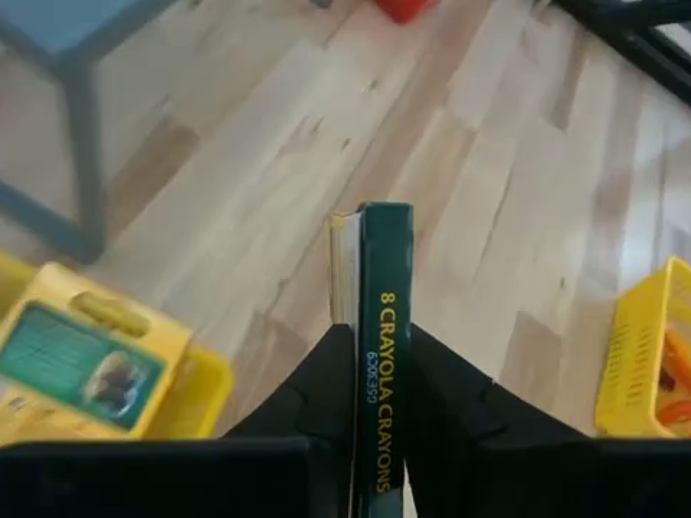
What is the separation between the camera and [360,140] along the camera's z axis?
37.2cm

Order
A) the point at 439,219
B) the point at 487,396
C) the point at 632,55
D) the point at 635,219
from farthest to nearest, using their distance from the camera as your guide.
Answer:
the point at 632,55, the point at 635,219, the point at 439,219, the point at 487,396

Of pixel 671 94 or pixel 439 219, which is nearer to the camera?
pixel 439 219

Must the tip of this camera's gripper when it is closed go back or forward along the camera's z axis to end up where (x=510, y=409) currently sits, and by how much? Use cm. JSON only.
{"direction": "back", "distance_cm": 4.4}

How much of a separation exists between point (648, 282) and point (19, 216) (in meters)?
0.445

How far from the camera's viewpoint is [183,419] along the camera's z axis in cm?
20.3

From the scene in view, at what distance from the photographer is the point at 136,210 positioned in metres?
0.278

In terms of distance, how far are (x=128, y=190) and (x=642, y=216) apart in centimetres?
47.9

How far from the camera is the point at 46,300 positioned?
0.619 feet

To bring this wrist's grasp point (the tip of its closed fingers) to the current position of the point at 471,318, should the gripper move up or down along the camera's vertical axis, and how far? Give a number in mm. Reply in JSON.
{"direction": "down", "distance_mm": 24}

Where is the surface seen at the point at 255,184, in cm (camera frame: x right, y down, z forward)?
(-6.2, -5.1, 31.8)

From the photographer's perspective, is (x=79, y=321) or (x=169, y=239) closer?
(x=79, y=321)

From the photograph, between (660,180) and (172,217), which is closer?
(172,217)

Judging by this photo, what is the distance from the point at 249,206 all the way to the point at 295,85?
12.1 cm

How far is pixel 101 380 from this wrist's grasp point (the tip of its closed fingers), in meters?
0.139

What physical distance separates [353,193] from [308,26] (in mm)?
167

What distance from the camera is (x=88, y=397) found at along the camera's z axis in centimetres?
18.6

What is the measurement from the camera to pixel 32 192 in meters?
0.258

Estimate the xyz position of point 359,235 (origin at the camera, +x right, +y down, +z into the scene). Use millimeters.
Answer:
(2, -4, 84)

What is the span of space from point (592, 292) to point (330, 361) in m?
0.387

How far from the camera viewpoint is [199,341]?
26.2cm

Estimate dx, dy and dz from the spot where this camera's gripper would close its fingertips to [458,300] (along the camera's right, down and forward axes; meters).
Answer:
(0.076, 0.010, 0.236)

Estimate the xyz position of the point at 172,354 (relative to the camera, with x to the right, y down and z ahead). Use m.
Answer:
(-0.075, 0.041, 0.199)

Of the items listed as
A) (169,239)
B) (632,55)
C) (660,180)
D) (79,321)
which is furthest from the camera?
(632,55)

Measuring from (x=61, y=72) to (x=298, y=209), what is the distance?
19.3cm

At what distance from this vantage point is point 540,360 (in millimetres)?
351

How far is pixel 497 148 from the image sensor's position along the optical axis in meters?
0.433
